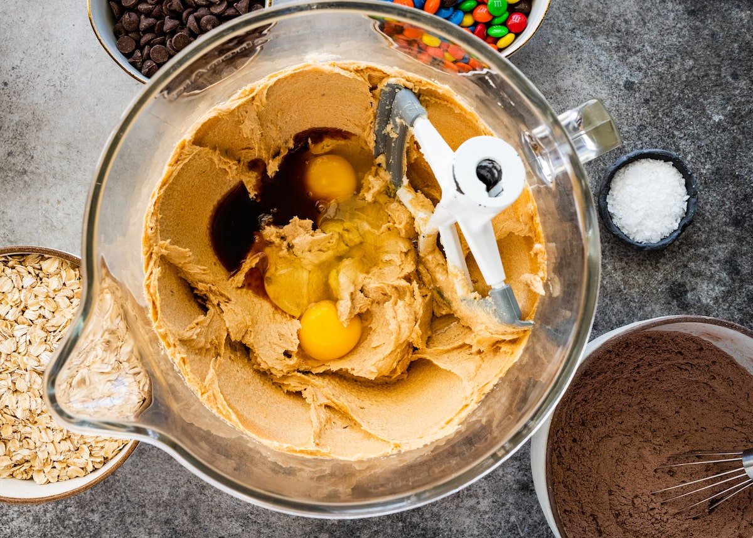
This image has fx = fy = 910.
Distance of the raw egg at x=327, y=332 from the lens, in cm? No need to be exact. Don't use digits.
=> Fifty-eight centimetres
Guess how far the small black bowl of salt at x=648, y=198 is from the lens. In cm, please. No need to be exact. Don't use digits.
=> Sixty-eight centimetres
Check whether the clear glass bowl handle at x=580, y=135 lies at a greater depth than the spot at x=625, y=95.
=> Nope
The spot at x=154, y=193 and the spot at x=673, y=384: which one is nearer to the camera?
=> The spot at x=154, y=193
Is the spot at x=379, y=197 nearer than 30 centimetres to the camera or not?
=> Nope
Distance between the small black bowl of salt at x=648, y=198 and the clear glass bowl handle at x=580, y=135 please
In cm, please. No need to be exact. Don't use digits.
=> Nineteen centimetres
